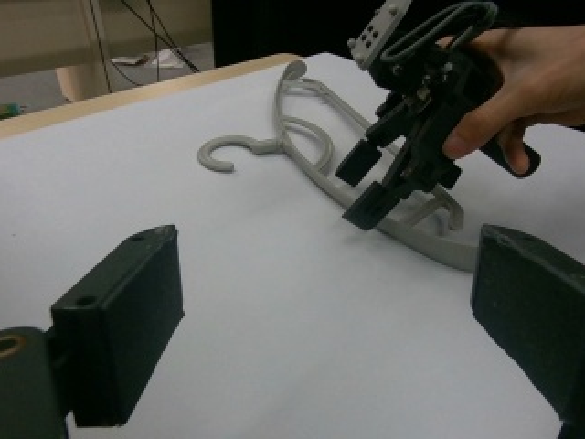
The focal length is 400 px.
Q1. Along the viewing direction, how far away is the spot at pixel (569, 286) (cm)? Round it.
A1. Close to 7 cm.

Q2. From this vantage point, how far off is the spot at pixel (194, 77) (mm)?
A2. It's roughly 618 mm from the lens.

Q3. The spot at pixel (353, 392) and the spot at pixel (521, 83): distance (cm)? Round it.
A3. Roughly 21 cm.

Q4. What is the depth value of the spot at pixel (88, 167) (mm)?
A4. The camera is 367 mm from the spot at pixel (88, 167).

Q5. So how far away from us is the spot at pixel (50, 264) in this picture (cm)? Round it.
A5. Its depth is about 27 cm.

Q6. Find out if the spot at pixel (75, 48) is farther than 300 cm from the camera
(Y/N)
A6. N.

